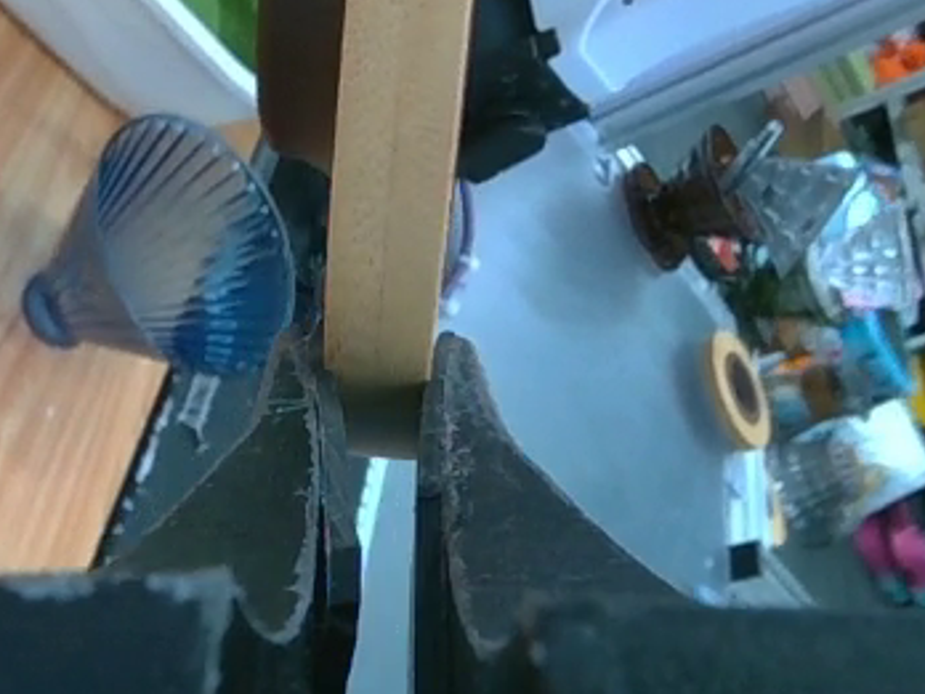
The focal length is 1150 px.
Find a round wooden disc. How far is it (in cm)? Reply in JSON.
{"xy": [729, 370], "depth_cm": 94.4}
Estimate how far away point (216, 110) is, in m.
0.468
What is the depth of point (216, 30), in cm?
45.2
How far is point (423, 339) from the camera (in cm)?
11.7
